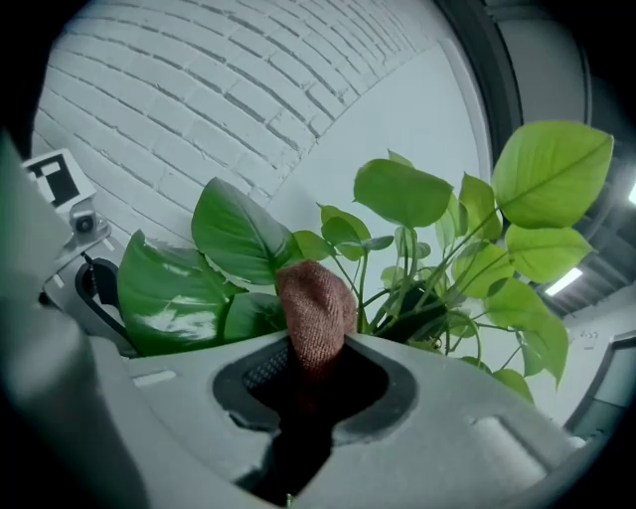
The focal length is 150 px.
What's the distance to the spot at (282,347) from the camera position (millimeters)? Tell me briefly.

Estimated at 73 mm.

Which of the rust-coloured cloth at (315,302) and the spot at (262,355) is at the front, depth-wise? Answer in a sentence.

The spot at (262,355) is the nearer one.

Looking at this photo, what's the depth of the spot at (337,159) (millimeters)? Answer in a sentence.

Its depth is about 359 mm.

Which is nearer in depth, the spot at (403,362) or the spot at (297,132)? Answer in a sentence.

Pretty sure it's the spot at (403,362).

